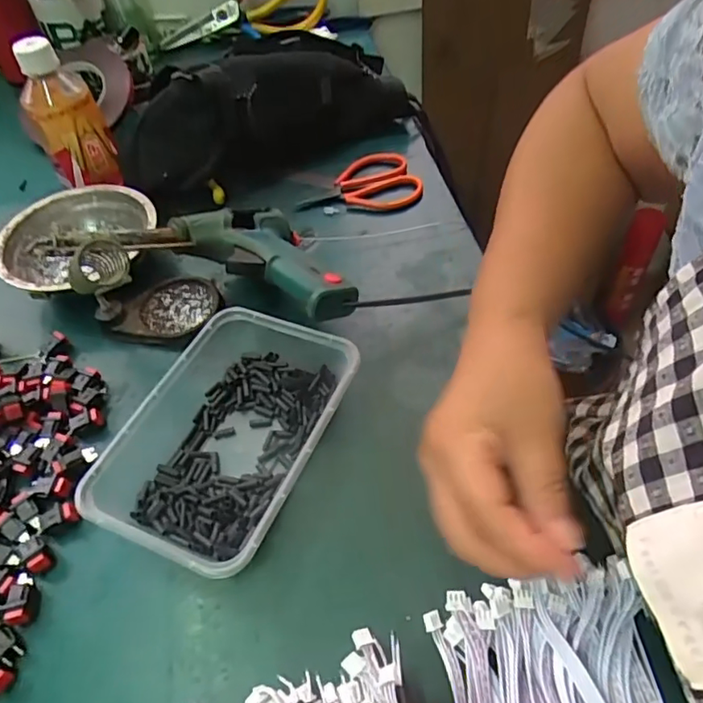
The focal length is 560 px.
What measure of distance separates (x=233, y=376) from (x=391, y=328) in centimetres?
12.2

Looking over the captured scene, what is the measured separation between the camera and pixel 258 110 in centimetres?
51.3

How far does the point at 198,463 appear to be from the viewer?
357 millimetres

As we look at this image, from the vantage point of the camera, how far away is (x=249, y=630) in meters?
0.299

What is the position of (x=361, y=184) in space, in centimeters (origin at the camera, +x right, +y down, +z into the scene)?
(0.9, -15.4, 51.2)

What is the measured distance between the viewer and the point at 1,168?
719mm

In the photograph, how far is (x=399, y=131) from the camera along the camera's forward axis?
0.561 metres

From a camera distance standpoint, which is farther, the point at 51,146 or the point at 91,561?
the point at 51,146

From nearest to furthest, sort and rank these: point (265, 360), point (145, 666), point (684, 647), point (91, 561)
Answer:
point (684, 647)
point (145, 666)
point (91, 561)
point (265, 360)

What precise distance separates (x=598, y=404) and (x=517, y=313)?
0.118 m

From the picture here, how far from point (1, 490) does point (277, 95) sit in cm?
38.1

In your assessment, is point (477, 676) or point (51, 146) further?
point (51, 146)

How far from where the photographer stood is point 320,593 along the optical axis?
310mm

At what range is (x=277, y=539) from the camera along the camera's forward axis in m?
0.325

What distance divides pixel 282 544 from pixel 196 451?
8.7cm

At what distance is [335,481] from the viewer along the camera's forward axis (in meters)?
0.344

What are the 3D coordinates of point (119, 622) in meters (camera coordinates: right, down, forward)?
(-0.127, 0.148, 0.306)

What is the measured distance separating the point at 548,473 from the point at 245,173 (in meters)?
0.401

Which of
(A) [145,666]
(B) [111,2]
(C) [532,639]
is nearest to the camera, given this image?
(C) [532,639]

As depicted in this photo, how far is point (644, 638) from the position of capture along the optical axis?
0.873 feet

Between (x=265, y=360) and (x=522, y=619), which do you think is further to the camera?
(x=265, y=360)

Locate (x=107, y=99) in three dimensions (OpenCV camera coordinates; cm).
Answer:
(-25.7, -26.5, 59.1)

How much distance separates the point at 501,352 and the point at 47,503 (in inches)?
11.24
